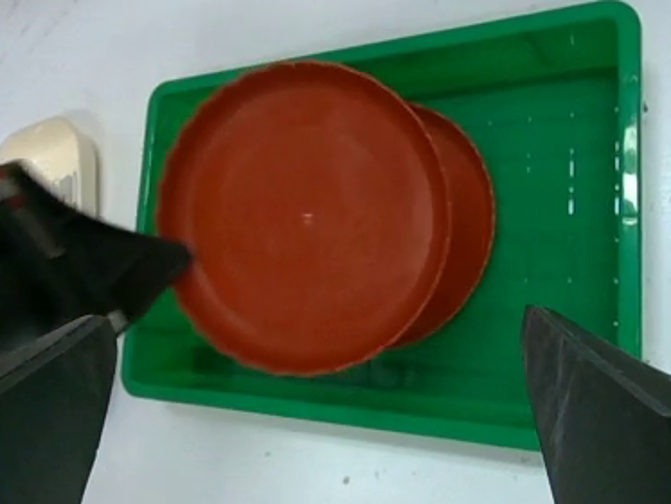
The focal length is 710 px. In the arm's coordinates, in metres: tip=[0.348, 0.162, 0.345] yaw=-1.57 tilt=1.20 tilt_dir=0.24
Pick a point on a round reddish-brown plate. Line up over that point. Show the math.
Round reddish-brown plate: pixel (304, 193)
Spot straight below the gripper: (621, 386)
Error right in the picture ~ -0.141 m
Error up in the picture ~ 0.110 m
Picture right, in the arm's axes = (cos(yaw), sin(yaw)) = (cos(-1.57), sin(-1.57)) = (0.001, -1.000)
Picture up, in the arm's axes = (-sin(yaw), cos(yaw)) = (1.000, 0.001)
Move = error right * picture right + error up * picture up = -0.141 * (0.001, -1.000) + 0.110 * (1.000, 0.001) = (0.110, 0.141) m
New position = tip + move = (0.348, 0.162) + (0.110, 0.141) = (0.458, 0.303) m
Length of the move = sqrt(0.110**2 + 0.141**2) = 0.179 m
Lined up before moving (within 0.02 m)? 0.179 >= 0.02, so no
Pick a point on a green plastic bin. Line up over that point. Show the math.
Green plastic bin: pixel (544, 87)
Spot straight below the gripper: (621, 386)
Error right in the picture ~ -0.026 m
Error up in the picture ~ 0.190 m
Picture right, in the arm's axes = (cos(yaw), sin(yaw)) = (cos(-1.57), sin(-1.57)) = (0.001, -1.000)
Picture up, in the arm's axes = (-sin(yaw), cos(yaw)) = (1.000, 0.001)
Move = error right * picture right + error up * picture up = -0.026 * (0.001, -1.000) + 0.190 * (1.000, 0.001) = (0.190, 0.026) m
New position = tip + move = (0.348, 0.162) + (0.190, 0.026) = (0.538, 0.188) m
Length of the move = sqrt(0.190**2 + 0.026**2) = 0.192 m
Lined up before moving (within 0.02 m)? 0.192 >= 0.02, so no
